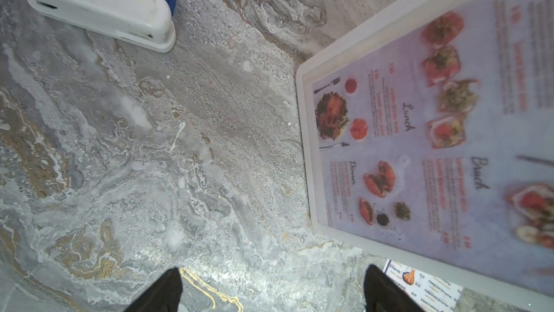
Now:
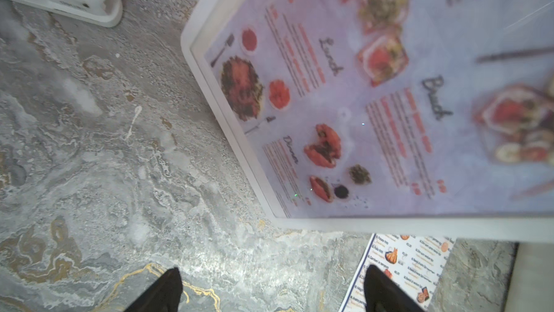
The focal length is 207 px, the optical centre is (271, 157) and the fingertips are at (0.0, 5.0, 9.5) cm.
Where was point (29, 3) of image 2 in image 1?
[100, 31]
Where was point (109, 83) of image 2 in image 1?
[159, 101]
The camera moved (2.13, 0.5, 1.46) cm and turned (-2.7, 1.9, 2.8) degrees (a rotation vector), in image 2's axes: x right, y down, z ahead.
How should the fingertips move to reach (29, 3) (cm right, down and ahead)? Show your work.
Same point in image 1: (100, 31)
Lens distortion: small
With the camera's turn undone = (100, 31) rotated by (2.7, -1.9, -2.8) degrees = (76, 22)
Shift in x = 76 - 29 = 47 px
Pixels from centre = 76 - 271 = -195 px
Depth = (focal length * move right - pixels from centre * move ahead) / shift = (207 * 2.13 - (-195) * 1.46) / 47 = (440.91 - (-284.7)) / 47 = 725.61 / 47 = 15.4 cm
Right of the camera ≈ -18.0 cm
Down from the camera ≈ -10.8 cm
From the fingertips = (right, down, depth) - fingertips = (-18.0, -10.8, 15.4) - (0.0, 5.0, 9.5) = (-18.0, -15.8, 5.9) cm
Would the fingertips close on that exact spot? no
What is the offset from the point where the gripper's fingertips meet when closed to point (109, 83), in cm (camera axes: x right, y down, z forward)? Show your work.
Same point in image 1: (159, 101)
Lens distortion: small
With the camera's turn undone = (159, 101) rotated by (2.7, -1.9, -2.8) degrees = (145, 95)
Shift in x = 145 - 109 = 36 px
Pixels from centre = 145 - 271 = -126 px
Depth = (focal length * move right - pixels from centre * move ahead) / shift = (207 * 2.13 - (-126) * 1.46) / 36 = (440.91 - (-183.96)) / 36 = 624.87 / 36 = 17.4 cm
Right of the camera ≈ -13.6 cm
Down from the camera ≈ -5.8 cm
From the fingertips = (right, down, depth) - fingertips = (-13.6, -5.8, 17.4) - (0.0, 5.0, 9.5) = (-13.6, -10.8, 7.9) cm
Would the fingertips close on that exact spot? no
